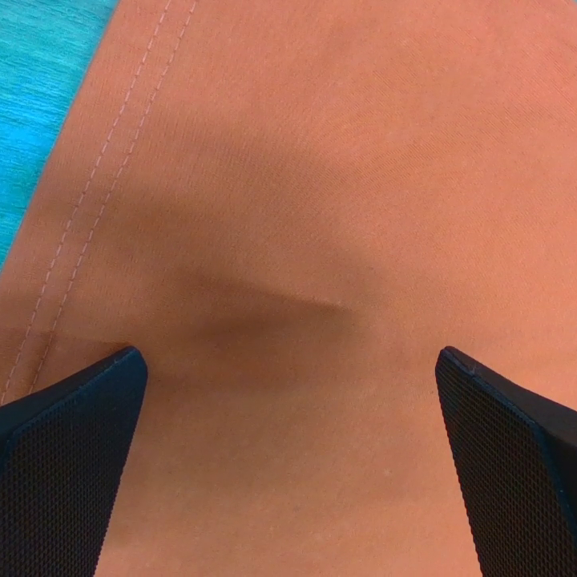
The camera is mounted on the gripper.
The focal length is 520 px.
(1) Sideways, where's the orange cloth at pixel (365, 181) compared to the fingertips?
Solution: I'd say 2.3 centimeters to the right.
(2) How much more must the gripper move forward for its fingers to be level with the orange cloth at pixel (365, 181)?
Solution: Roughly 5.3 centimeters ahead of the tips.
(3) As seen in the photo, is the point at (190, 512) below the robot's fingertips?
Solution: Yes.
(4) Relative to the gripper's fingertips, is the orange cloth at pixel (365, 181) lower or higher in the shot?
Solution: The orange cloth at pixel (365, 181) is higher in the shot.
